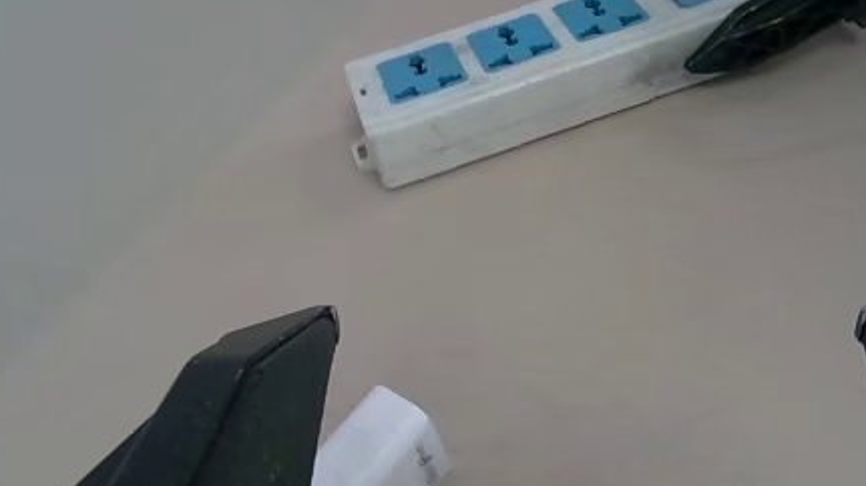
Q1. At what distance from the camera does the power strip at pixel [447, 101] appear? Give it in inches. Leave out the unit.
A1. 12.8

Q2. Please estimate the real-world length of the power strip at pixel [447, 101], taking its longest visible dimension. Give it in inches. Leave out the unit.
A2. 6.4

